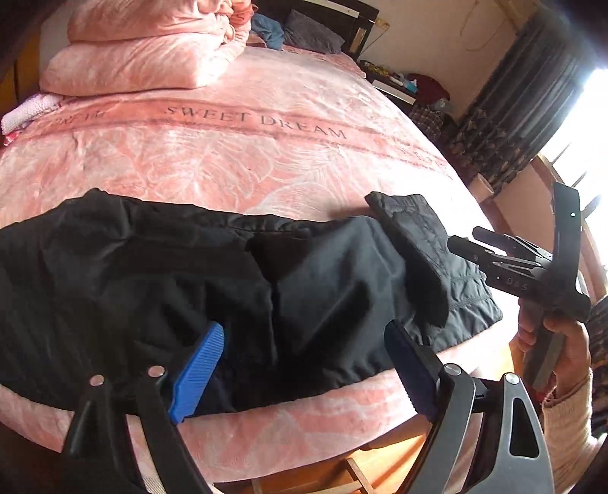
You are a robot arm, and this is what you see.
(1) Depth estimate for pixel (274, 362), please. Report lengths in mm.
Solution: 190
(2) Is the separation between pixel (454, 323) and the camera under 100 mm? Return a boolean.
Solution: False
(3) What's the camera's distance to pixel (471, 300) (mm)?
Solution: 321
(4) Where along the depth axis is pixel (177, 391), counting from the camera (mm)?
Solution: 64
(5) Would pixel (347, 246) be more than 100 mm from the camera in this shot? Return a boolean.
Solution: True
